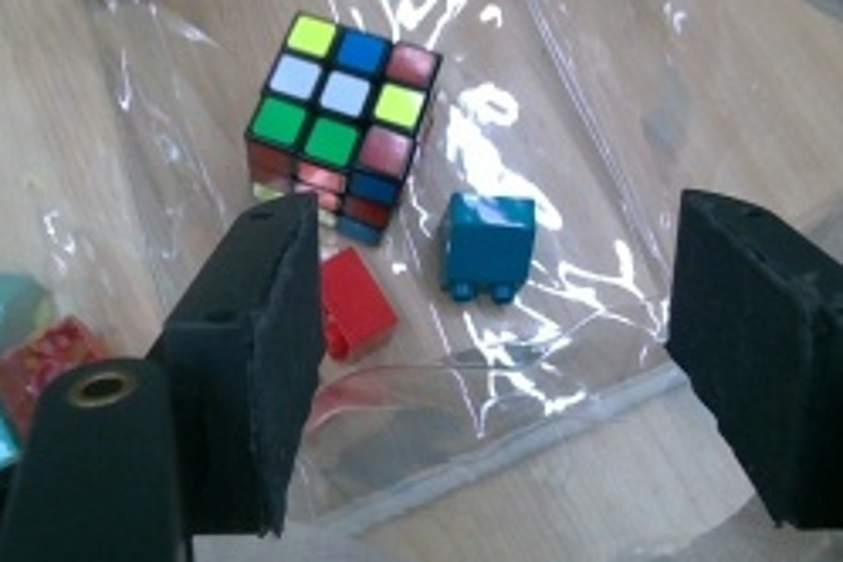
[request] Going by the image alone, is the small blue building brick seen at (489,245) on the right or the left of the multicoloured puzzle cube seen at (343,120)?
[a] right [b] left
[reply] a
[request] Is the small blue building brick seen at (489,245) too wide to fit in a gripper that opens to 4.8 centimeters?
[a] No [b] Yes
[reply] a
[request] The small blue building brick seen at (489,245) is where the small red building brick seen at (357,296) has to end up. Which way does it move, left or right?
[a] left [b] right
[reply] b
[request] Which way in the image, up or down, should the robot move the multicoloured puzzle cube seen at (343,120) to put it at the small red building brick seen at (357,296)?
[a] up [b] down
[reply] b
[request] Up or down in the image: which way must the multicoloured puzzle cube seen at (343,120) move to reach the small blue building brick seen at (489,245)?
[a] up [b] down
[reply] b
